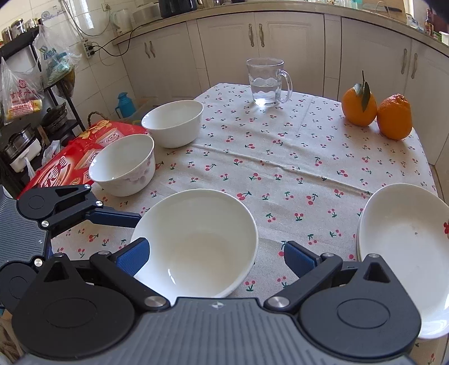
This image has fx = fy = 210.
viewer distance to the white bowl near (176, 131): 0.308 meters.
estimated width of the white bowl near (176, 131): 0.086 meters.
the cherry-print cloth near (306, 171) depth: 0.272 meters.
